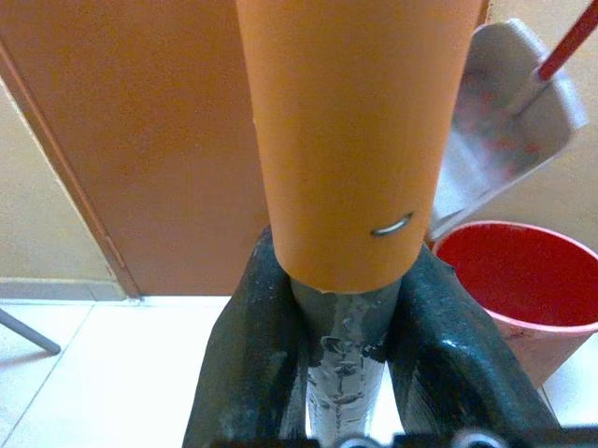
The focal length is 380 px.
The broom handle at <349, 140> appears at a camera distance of 0.055 meters.
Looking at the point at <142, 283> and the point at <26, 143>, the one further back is the point at <142, 283>.
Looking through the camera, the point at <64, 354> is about 0.936 meters away.
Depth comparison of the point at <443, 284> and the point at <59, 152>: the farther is the point at <59, 152>.
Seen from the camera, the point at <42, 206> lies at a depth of 0.899 meters.
